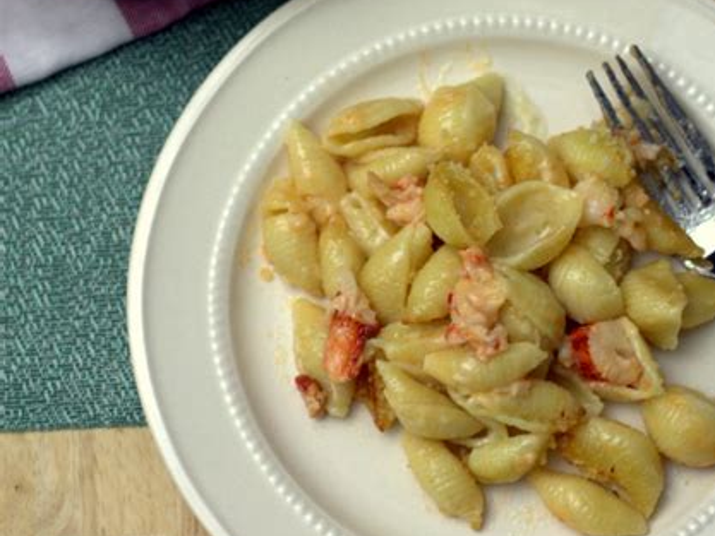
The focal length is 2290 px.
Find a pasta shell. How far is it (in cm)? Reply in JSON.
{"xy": [482, 370], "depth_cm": 73.2}
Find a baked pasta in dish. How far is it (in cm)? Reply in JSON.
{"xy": [498, 303], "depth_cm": 73.7}
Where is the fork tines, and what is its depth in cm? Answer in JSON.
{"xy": [660, 131], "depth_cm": 76.9}
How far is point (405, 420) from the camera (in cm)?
74.3
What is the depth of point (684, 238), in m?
0.763
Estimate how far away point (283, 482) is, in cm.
75.6
